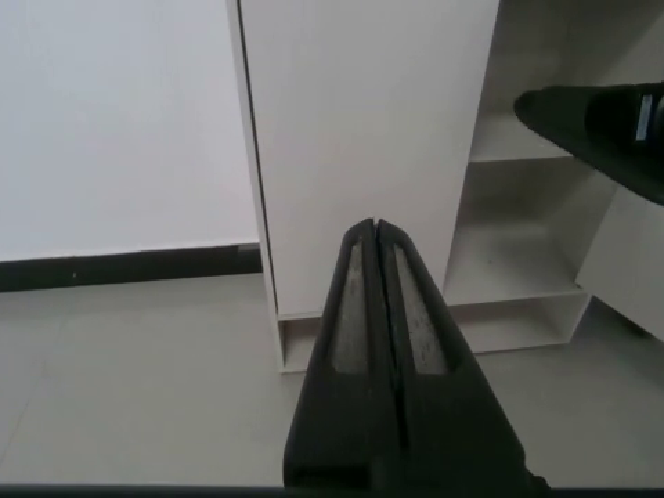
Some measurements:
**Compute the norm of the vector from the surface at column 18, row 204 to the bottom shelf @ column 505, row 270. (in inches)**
31.1 inches.

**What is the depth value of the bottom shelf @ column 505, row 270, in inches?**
27.3 inches.

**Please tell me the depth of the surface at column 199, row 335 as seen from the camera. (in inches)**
29.8 inches.

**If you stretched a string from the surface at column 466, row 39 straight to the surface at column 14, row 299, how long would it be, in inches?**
33.4 inches.

